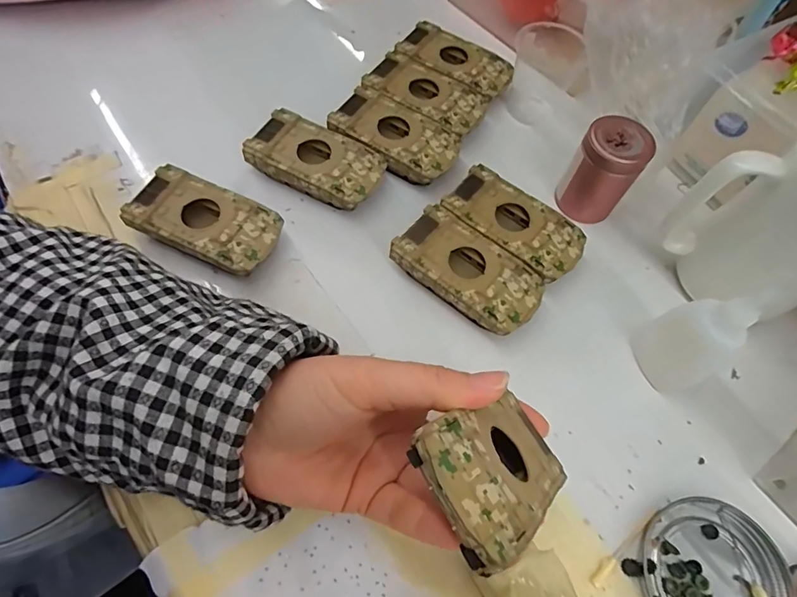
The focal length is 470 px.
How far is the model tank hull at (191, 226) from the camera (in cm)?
31.5
